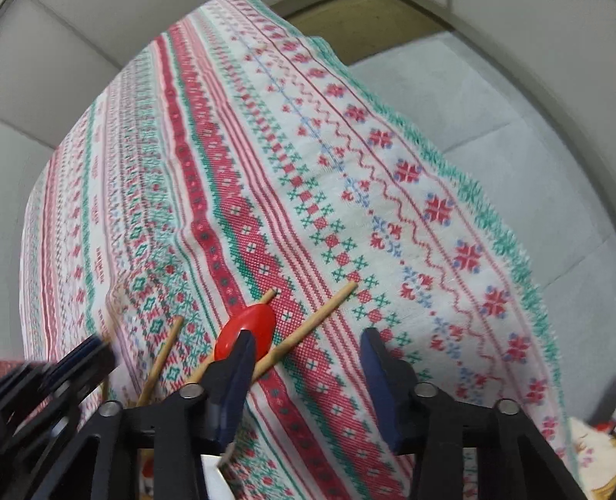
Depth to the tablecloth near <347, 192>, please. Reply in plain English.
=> The camera sees the tablecloth near <347, 192> at a depth of 16 centimetres.
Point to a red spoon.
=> <261, 320>
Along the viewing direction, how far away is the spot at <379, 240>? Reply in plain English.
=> The range from the camera to the spot at <379, 240> is 15 centimetres.
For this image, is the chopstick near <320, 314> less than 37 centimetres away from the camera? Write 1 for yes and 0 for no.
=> 1
